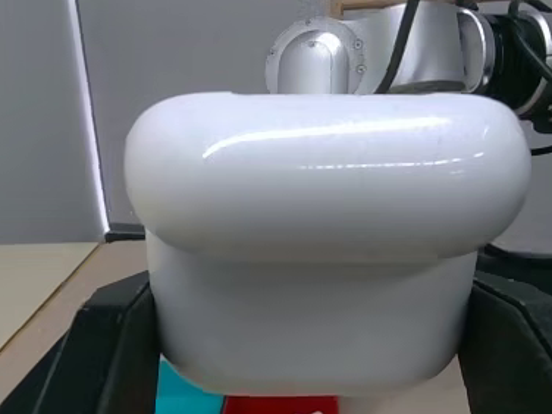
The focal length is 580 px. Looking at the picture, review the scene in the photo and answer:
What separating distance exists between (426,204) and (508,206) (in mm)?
11

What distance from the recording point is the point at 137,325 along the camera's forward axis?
0.080 metres

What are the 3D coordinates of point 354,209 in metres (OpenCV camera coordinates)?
(0.009, 0.000, 0.071)

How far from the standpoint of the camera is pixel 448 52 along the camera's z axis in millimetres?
324

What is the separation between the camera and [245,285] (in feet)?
0.269

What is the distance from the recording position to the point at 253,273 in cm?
8.1

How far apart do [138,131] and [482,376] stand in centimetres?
6.1

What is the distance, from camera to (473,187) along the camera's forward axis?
72mm

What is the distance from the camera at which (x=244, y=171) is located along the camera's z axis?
0.230 ft

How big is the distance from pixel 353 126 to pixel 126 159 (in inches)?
1.15

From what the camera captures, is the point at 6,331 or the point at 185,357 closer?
the point at 185,357

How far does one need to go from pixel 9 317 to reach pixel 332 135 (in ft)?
1.730

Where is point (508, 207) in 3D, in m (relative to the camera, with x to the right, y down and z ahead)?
(0.029, 0.000, 0.074)

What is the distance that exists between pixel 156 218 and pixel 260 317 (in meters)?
0.023

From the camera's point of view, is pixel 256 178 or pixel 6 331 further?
pixel 6 331

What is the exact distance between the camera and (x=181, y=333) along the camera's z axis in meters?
0.086

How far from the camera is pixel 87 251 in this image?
68.1 centimetres

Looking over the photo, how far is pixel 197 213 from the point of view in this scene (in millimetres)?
71

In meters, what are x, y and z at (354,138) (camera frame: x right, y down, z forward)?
(0.009, -0.008, 0.072)

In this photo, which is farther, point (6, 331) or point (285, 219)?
point (6, 331)

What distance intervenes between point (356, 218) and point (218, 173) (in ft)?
0.058
